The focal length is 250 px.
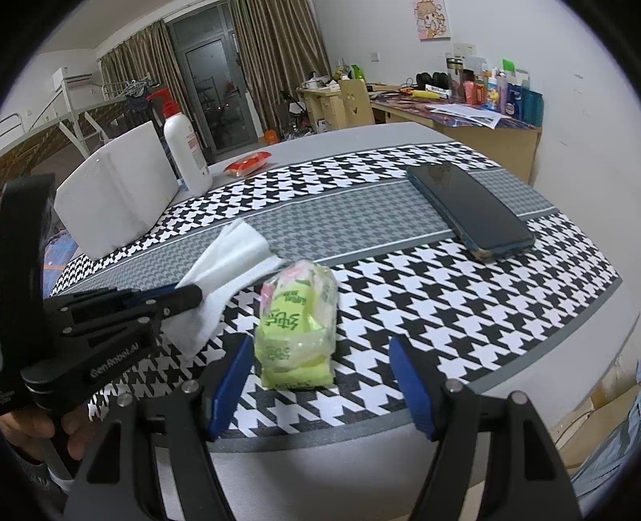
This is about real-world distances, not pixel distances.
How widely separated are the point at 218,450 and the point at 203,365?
2.40 inches

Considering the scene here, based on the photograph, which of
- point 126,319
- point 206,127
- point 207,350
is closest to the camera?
point 126,319

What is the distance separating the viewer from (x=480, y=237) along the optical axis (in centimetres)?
16.7

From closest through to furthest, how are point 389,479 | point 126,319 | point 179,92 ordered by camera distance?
1. point 389,479
2. point 126,319
3. point 179,92

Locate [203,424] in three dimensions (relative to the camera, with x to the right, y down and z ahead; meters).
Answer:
(-0.037, 0.048, 0.061)

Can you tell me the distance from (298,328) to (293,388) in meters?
0.04

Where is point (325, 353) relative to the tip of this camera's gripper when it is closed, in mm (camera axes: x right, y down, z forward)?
(1, 5, -7)

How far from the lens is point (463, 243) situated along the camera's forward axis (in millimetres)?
183

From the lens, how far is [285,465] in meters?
0.10

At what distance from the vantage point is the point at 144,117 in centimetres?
242.3

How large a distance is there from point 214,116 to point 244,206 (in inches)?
152.56

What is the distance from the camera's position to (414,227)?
0.21 m

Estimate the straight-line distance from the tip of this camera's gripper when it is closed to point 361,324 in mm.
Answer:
33

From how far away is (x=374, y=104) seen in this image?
787mm

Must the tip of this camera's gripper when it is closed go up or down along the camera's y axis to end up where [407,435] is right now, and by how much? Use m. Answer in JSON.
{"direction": "down", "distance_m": 0.045}

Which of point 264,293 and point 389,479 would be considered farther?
point 264,293

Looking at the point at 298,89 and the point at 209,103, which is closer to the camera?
the point at 298,89

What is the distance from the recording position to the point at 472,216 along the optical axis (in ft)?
0.61

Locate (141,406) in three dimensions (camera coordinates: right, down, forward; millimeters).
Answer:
(-65, 48, 61)

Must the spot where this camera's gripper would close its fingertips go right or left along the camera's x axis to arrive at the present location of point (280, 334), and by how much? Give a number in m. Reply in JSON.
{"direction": "left", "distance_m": 0.022}

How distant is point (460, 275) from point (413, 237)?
0.06m

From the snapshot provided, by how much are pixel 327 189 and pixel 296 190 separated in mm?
41

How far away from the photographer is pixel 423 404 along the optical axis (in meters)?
0.07

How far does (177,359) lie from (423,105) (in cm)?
94.2

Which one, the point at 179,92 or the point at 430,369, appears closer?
the point at 430,369

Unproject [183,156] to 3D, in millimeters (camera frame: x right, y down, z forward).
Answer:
(-209, -179, 302)

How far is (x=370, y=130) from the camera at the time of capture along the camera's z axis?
1.473ft
